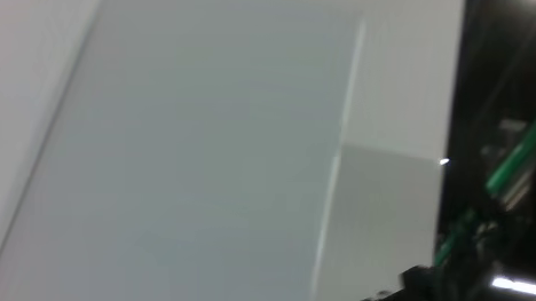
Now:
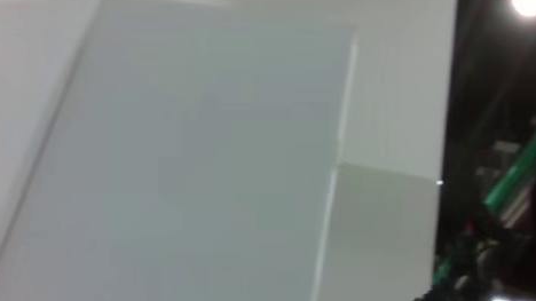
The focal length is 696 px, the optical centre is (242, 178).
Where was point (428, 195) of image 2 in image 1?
[431, 175]
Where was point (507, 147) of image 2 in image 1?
[514, 125]
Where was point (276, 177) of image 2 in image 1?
[280, 163]
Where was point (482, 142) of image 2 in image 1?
[489, 120]
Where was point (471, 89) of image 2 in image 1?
[479, 66]
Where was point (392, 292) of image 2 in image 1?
[394, 271]
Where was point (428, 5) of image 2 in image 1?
out of view
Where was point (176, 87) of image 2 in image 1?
[183, 71]
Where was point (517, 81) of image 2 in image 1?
[526, 58]
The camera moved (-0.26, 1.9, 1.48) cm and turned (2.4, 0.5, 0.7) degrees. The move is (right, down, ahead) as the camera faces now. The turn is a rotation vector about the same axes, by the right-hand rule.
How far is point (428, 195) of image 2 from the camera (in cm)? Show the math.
Match in image 1: (431, 175)
Lens distortion: small
With the camera's turn undone = (431, 175) rotated by (-2.4, -0.5, -0.7) degrees = (425, 202)
Shift in y = 202 - 195 = 7 px, too small to triangulate
Depth ~ 202.1 cm
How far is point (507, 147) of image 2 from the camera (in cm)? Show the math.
Match in image 1: (514, 125)
Lens distortion: small
With the camera's turn undone = (514, 125) rotated by (-2.4, -0.5, -0.7) degrees = (506, 151)
Shift in y = 151 - 147 = 4 px, too small to triangulate
Depth ~ 467.9 cm
